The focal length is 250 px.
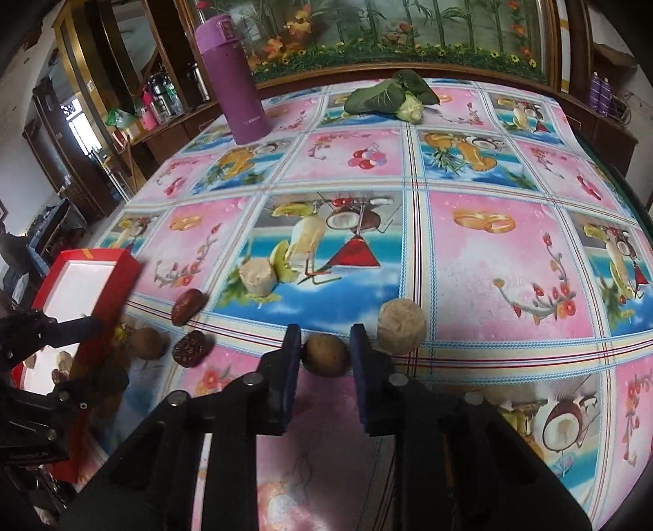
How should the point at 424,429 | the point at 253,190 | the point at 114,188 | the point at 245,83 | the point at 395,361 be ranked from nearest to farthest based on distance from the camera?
the point at 424,429 → the point at 395,361 → the point at 253,190 → the point at 245,83 → the point at 114,188

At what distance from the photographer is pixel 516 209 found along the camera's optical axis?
16.0 centimetres

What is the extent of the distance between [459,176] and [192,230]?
26.8 centimetres

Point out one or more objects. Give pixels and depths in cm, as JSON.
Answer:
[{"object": "small brown round fruit", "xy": [325, 354], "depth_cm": 11.2}, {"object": "tabletop", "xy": [489, 261], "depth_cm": 13.9}]

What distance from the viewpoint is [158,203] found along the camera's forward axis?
1.007 feet

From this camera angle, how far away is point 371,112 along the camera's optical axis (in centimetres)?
33.4

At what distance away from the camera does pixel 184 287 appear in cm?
18.5

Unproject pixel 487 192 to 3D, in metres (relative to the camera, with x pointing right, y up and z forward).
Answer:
(0.144, 0.068, 0.178)

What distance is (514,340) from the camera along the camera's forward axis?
106 millimetres

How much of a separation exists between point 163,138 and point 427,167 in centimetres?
162.4

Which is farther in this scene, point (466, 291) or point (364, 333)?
point (466, 291)

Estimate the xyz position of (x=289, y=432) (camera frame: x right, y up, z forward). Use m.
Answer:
(-0.017, -0.081, 0.106)

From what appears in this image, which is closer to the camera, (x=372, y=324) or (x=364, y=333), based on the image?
(x=364, y=333)

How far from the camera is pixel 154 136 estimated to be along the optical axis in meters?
1.17

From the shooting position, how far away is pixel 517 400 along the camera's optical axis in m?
0.09

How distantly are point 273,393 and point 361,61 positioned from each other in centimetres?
129.5

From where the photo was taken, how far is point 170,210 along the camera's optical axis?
0.910 feet

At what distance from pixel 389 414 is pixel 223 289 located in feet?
0.48
